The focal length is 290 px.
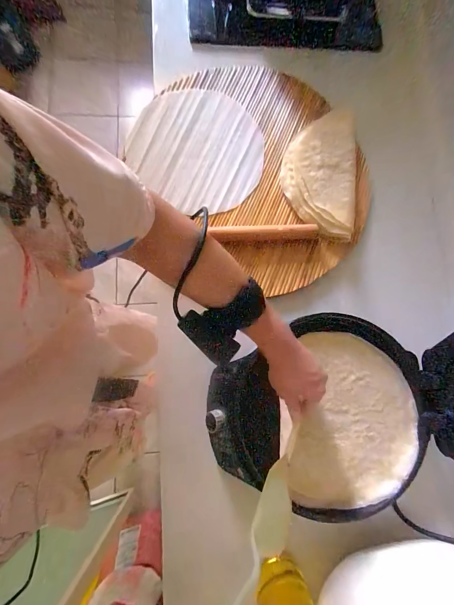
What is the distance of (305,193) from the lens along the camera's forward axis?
516 mm

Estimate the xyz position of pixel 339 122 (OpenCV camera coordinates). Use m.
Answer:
(0.210, -0.332, 0.523)

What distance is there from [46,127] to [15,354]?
15.7 cm

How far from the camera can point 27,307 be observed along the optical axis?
0.731 feet

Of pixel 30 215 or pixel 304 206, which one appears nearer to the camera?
pixel 30 215

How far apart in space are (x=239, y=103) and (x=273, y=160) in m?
0.136

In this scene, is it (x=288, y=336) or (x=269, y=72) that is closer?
(x=288, y=336)

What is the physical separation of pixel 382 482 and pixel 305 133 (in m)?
0.598

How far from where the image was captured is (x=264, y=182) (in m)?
0.537

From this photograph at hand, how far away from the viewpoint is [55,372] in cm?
27.9

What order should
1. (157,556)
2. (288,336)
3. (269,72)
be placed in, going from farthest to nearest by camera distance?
(269,72) → (157,556) → (288,336)

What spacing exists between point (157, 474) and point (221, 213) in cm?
53.1

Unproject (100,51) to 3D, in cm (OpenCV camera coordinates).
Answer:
(-55.5, -111.9, 134.0)

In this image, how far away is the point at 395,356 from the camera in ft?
1.483

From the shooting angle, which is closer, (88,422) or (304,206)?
(88,422)

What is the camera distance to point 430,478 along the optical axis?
1.766 feet

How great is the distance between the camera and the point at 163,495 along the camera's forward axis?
0.572 meters

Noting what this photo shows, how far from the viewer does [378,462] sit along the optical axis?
42.7cm

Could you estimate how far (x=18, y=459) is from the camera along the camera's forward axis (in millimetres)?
245

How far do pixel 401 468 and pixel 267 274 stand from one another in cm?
36.1

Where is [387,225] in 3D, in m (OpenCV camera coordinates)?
(0.414, -0.199, 0.724)

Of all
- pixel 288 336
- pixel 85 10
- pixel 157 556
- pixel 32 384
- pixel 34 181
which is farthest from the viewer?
pixel 85 10

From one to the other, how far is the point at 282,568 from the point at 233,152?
686 mm
